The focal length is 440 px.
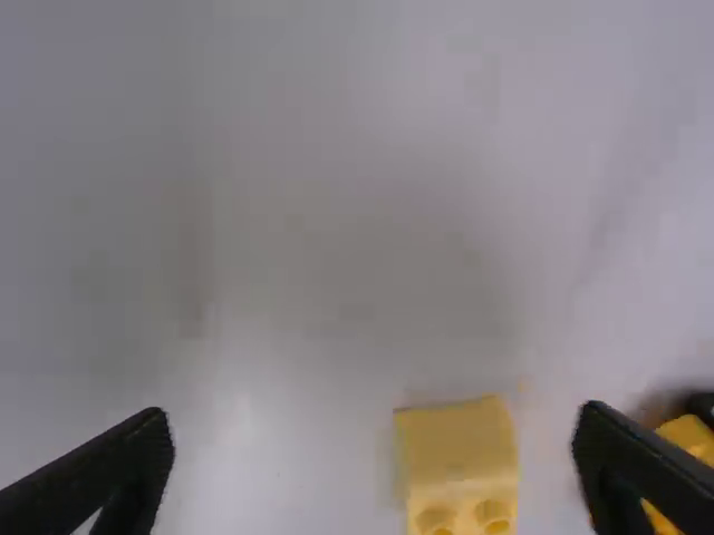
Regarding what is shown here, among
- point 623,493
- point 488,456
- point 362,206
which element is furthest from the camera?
point 488,456

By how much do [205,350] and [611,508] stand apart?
9.8 cm

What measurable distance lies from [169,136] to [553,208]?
0.09 meters

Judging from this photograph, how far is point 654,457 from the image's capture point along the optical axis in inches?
2.75

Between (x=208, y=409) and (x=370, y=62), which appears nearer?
(x=370, y=62)

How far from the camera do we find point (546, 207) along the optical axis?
4.13 inches

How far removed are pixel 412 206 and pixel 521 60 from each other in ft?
0.12

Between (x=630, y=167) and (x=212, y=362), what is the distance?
116 mm

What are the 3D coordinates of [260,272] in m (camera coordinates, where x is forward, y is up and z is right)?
(0.106, 0.000, -0.026)

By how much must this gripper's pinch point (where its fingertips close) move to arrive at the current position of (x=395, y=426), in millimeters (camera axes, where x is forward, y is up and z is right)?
(40, -14, 8)

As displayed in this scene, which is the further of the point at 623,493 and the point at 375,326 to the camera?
the point at 375,326

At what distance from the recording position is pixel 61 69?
82 mm

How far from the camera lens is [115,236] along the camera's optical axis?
0.10 m

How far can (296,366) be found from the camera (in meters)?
0.12

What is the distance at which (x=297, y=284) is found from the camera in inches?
4.26

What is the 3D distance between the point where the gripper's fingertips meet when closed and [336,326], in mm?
30

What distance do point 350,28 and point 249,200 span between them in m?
0.04

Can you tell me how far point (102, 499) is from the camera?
0.224 feet

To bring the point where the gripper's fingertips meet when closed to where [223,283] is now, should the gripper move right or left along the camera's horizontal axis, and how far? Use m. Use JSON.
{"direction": "left", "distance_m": 0.035}

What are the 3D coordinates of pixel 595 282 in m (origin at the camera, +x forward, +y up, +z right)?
(0.117, -0.003, 0.061)

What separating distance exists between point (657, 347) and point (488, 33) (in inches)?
4.10

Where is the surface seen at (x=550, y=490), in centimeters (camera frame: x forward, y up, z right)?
(15.8, -8.0, 6.7)

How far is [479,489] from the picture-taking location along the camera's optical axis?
120 mm

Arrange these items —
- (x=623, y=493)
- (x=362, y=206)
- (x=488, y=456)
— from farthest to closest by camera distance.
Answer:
1. (x=488, y=456)
2. (x=362, y=206)
3. (x=623, y=493)

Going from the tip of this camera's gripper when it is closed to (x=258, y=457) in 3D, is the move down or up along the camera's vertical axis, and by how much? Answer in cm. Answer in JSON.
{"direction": "down", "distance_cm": 2.4}

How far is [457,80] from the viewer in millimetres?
89

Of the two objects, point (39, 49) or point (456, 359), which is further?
point (456, 359)
